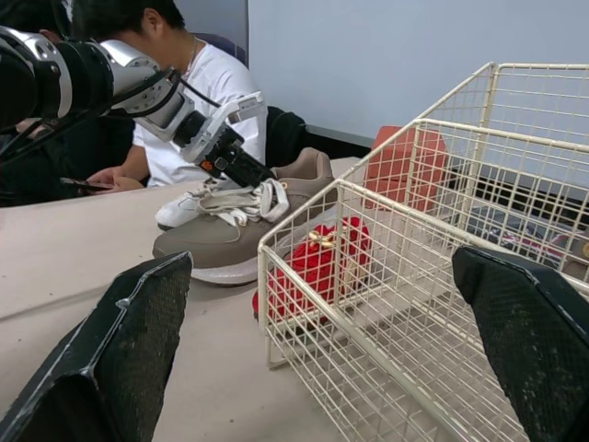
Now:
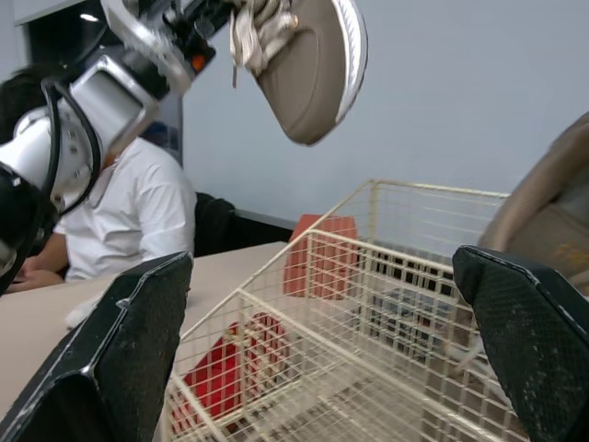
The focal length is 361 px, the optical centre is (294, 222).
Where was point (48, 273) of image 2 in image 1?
[132, 181]
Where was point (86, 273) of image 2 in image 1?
[165, 182]
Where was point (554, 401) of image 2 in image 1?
on the gripper
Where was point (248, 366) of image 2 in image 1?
[338, 264]
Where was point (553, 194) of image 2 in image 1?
out of view
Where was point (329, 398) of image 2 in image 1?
[417, 305]
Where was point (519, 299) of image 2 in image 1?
on the gripper
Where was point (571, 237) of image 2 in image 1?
out of view
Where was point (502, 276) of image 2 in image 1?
on the gripper
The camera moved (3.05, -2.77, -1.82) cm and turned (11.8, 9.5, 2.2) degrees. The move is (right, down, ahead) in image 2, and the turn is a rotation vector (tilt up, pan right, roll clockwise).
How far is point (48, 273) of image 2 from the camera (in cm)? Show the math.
Same point in image 1: (132, 181)
Lens distortion: small
With the camera's turn undone = (132, 181) rotated by (-11.8, -9.5, -2.2) degrees = (53, 264)
Disparity in y = 264 − 273 = -9 px, too small to triangulate
Estimated depth ≈ 88.0 cm
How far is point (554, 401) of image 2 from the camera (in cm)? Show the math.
Same point in image 1: it moves with the camera, so can't triangulate
Estimated depth ≈ 6.4 cm
